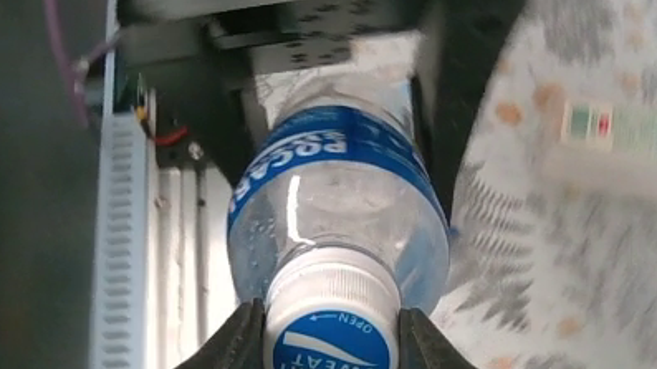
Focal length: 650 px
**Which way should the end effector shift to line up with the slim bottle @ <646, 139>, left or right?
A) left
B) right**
B)

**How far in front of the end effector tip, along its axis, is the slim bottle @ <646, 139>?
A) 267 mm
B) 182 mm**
A)

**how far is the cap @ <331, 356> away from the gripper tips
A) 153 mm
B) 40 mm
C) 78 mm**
B)

